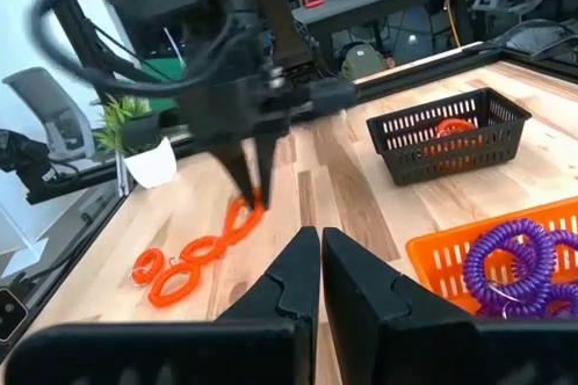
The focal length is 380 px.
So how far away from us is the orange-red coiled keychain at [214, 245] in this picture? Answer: ~43.6 centimetres.
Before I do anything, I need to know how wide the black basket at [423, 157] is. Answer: ~15.0 centimetres.
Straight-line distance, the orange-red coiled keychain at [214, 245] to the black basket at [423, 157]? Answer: ~25.4 centimetres.
